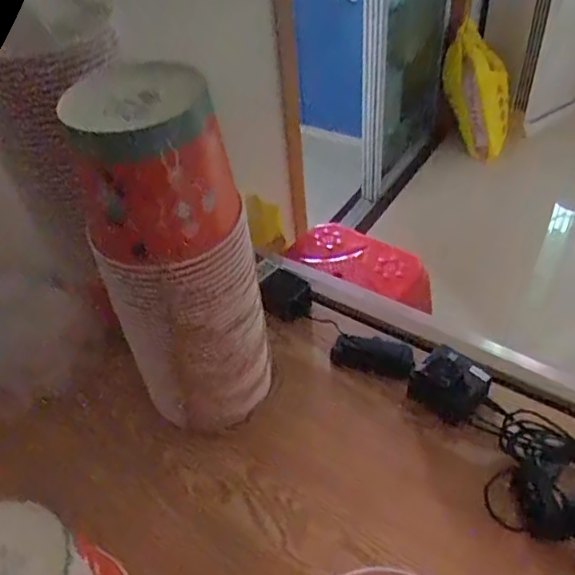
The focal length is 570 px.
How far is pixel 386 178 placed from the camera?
96.19 inches

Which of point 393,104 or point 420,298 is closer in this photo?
point 420,298

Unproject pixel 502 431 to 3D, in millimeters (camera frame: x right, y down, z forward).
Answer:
(253, 169, 667)

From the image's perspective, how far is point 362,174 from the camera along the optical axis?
251.6cm

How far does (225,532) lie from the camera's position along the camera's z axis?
0.631 m

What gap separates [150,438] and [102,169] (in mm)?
365

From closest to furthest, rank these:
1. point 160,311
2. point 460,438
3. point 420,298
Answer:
point 160,311 < point 460,438 < point 420,298

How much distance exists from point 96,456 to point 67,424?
63 millimetres

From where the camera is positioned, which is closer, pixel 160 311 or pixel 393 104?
pixel 160 311

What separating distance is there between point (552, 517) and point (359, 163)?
2.021 meters

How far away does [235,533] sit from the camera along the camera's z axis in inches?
24.76

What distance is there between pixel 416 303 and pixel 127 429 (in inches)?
27.78

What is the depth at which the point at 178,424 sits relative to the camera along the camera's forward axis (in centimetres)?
71.1

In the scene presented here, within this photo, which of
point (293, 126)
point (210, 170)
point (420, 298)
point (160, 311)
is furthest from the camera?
point (293, 126)

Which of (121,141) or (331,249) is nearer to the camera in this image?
(121,141)

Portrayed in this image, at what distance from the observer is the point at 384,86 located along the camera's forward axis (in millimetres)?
2147

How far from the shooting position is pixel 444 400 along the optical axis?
70.4cm

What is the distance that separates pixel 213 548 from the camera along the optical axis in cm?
62.3

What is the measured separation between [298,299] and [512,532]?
397mm

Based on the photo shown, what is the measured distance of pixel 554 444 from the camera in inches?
25.31

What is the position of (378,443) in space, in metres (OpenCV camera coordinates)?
(0.113, 0.194, 0.706)

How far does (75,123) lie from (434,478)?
1.786 feet

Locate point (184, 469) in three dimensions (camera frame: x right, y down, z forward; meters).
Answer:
(-0.123, 0.218, 0.679)
